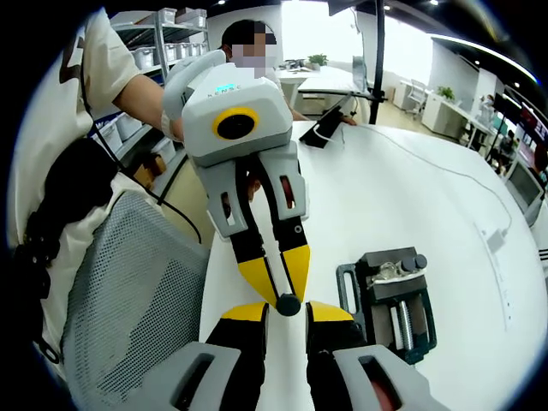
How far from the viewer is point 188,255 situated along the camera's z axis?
9.56 inches

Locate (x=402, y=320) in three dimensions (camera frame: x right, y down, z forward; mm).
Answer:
(136, 119, 149)

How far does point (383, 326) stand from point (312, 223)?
0.186 m

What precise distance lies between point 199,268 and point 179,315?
0.277 ft

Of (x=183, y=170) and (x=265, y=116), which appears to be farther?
(x=183, y=170)

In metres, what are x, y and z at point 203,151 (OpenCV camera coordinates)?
(-0.054, -0.044, 0.109)

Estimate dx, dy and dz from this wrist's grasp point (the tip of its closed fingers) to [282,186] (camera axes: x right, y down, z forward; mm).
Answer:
(-4, -86, 15)

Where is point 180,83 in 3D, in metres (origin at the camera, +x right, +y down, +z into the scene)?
(-0.064, -0.083, 0.076)

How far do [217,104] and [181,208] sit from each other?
5.171 feet

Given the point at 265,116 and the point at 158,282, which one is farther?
the point at 158,282

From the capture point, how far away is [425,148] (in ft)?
1.497

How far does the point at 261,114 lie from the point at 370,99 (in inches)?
30.55

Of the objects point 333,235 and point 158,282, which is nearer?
point 158,282

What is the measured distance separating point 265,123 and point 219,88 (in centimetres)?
3.7

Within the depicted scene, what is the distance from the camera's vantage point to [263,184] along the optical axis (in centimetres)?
14.6

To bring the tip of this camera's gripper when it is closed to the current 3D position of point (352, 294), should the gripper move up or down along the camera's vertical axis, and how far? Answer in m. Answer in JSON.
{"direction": "down", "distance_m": 0.039}

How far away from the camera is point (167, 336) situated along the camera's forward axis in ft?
0.552

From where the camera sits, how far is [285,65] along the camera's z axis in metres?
2.620

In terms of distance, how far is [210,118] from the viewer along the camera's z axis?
82 millimetres

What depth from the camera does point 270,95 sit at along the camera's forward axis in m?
0.083

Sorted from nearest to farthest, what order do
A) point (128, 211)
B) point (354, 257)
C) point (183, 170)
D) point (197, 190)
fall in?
point (128, 211) < point (354, 257) < point (197, 190) < point (183, 170)

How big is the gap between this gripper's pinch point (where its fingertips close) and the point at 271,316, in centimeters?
10.0

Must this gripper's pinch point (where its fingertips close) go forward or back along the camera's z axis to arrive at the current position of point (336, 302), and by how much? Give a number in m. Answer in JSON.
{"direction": "forward", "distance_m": 0.081}

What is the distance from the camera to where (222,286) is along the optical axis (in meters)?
0.229

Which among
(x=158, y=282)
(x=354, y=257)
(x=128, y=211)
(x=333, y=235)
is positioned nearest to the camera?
(x=128, y=211)

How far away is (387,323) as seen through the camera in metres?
0.160

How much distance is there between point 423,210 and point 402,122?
3422mm
